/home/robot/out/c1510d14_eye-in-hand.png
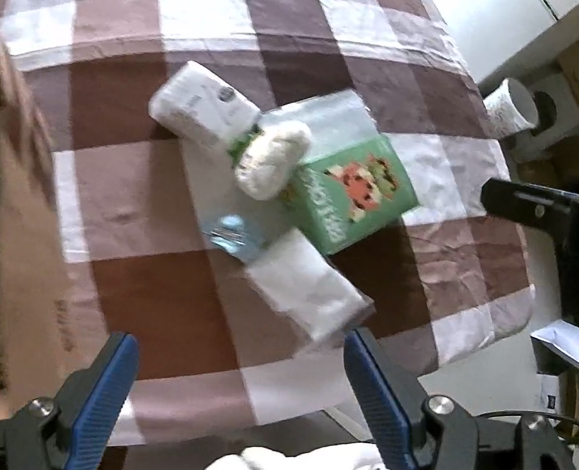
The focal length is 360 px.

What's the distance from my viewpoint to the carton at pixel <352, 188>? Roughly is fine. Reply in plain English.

The carton at pixel <352, 188> lies at roughly 0.31 meters from the camera.

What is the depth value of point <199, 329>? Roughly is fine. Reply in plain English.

From where the picture was taken, point <199, 329> is about 0.29 meters away.

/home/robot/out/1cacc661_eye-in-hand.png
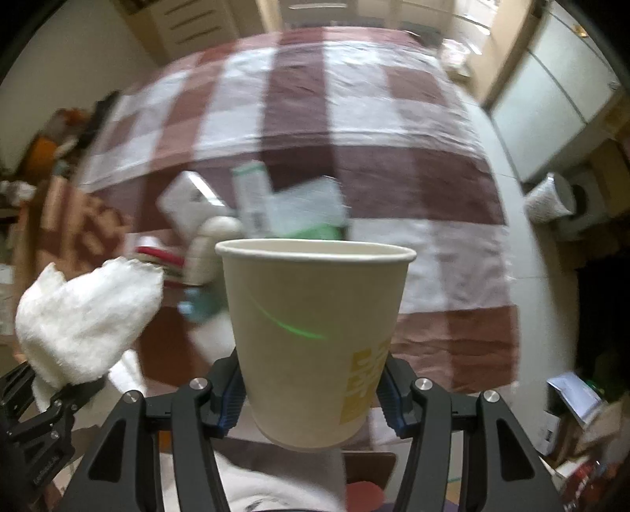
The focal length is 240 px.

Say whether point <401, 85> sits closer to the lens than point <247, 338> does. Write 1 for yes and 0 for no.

0

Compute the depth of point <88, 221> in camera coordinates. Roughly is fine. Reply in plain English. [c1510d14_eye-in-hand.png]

The distance from the camera to point <88, 221> is 0.28 meters.

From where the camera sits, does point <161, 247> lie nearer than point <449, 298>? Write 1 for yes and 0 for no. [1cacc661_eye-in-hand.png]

0

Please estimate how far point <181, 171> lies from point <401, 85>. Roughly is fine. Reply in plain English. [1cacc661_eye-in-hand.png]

As the crow flies, point <181, 171> to point <401, 85> is 0.37 meters.

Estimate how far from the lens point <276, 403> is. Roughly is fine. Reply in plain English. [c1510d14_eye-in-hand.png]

Along the camera's viewing axis, point <276, 403> is 0.30 meters out.

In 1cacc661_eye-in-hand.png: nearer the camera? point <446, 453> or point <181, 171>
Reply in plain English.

Looking at point <446, 453> and point <181, 171>, what sits nearer the lens is point <446, 453>.

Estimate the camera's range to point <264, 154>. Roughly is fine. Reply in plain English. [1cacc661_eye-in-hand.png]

Point <264, 154> appears at a camera distance of 0.28 meters.

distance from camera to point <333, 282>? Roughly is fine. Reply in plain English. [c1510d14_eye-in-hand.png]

The estimated depth of point <333, 282> from the camera is 0.30 meters.

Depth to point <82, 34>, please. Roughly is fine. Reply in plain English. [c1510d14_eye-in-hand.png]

The depth of point <82, 34> is 0.30 meters.

